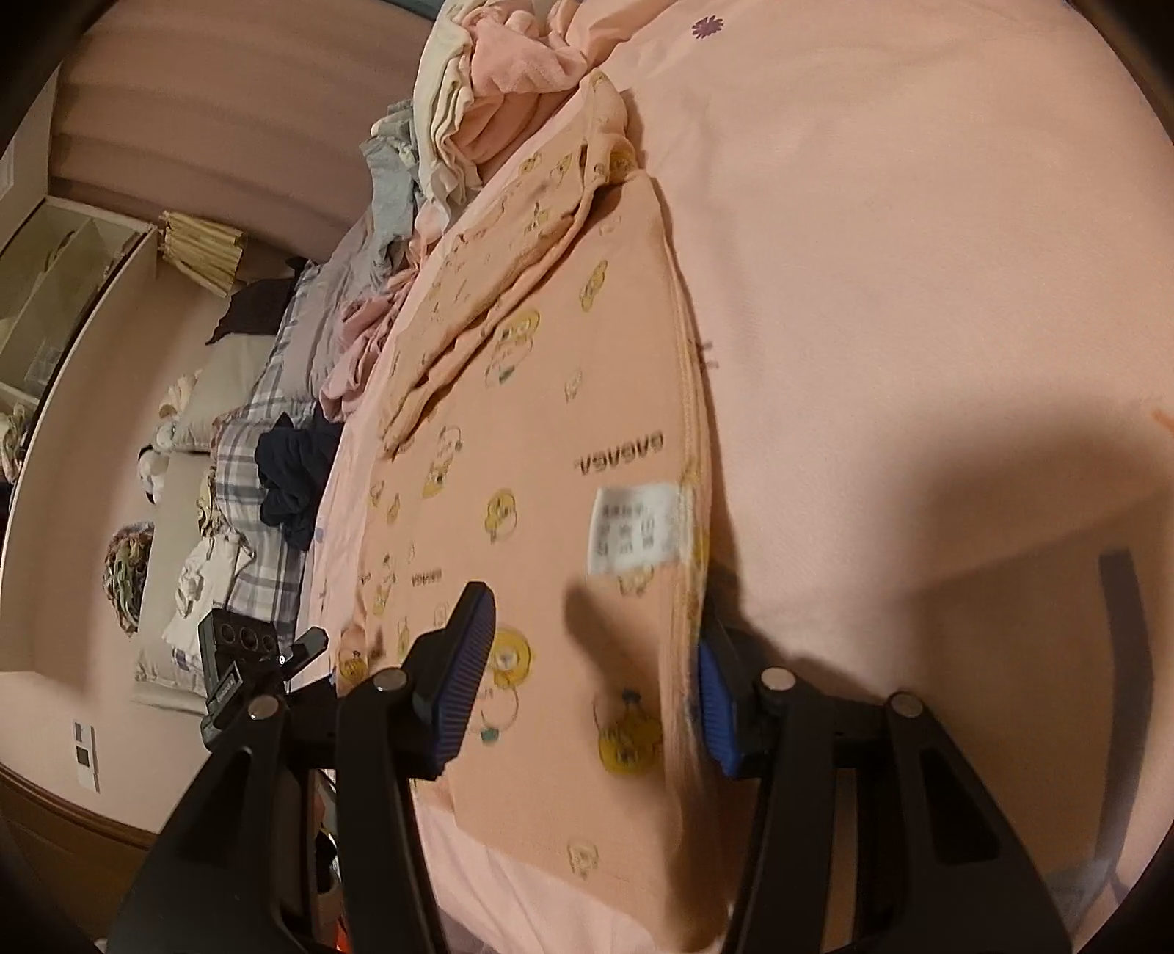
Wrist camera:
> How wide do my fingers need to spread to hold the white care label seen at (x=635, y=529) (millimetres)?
Just about 25 mm.
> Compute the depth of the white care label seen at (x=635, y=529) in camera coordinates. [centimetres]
12.5 cm, roughly.
